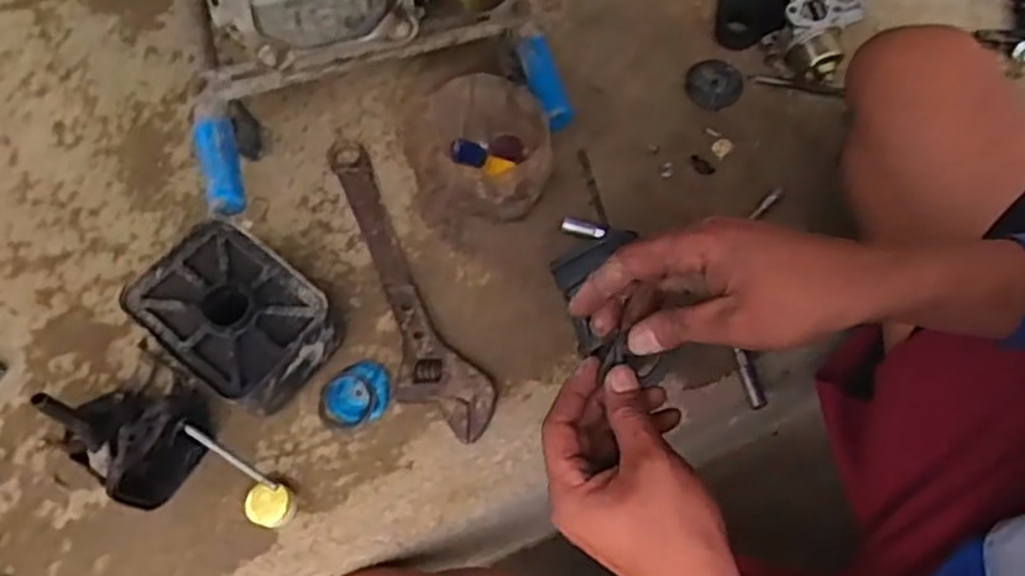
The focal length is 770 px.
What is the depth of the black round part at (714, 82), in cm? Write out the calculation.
Edge pixels: (683, 85), (744, 85)
True size across the line of sight ≈ 5.9 cm
Size in pixels = 744 - 683 = 61 px
Distance from the camera = focal length * true size / size in pixels = 770 * 5.9 / 61 = 74.5 cm
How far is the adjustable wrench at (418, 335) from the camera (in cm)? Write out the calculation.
Edge pixels: (328, 158), (482, 437)
True size across the line of sight ≈ 26.4 cm
Size in pixels = sqrt((482 - 328)^2 + (437 - 158)^2) = 319 px
Distance from the camera = focal length * true size / size in pixels = 770 * 26.4 / 319 = 63.7 cm
